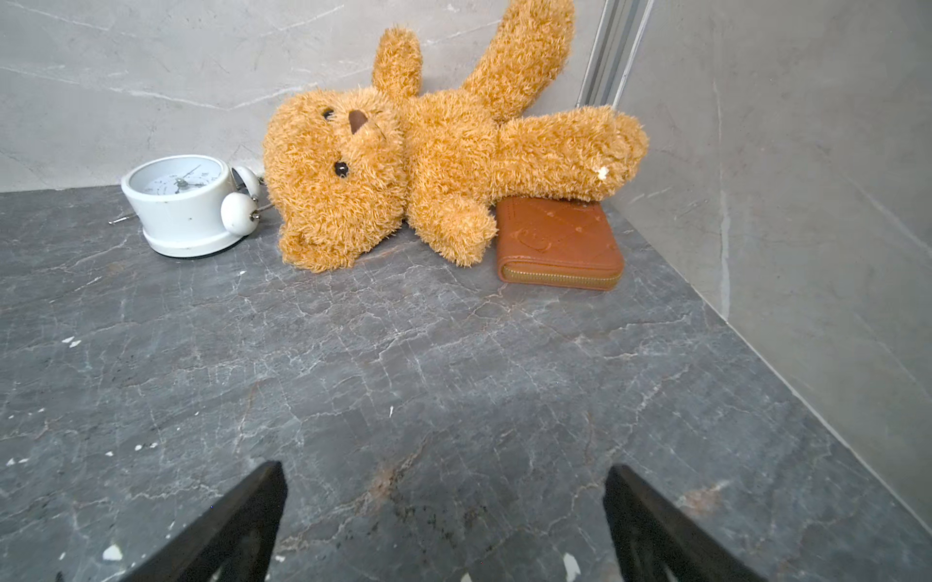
What is the forward (approach-axis) distance from the jaw tips to the teddy bear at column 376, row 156? I need it in m. Digits only.
Answer:
0.196
What is the forward (approach-axis) distance from the jaw tips to the brown wallet? I need it in m. Digits only.
Answer:
0.197
What is the forward (approach-axis) distance from the jaw tips to the white alarm clock? I need it in m. Digits only.
Answer:
0.192
What planar nudge makes the fingers point straight at the teddy bear? I need it in m.
Answer:
0.056 to the left; 0.063 up
Please give the horizontal and the vertical move that line up the jaws with the white alarm clock. I need it in m.
Answer:
0.202 to the left; 0.025 up
How far do I shift left or right to line up with the brown wallet? I need it in m.
Answer:
0.089 to the right
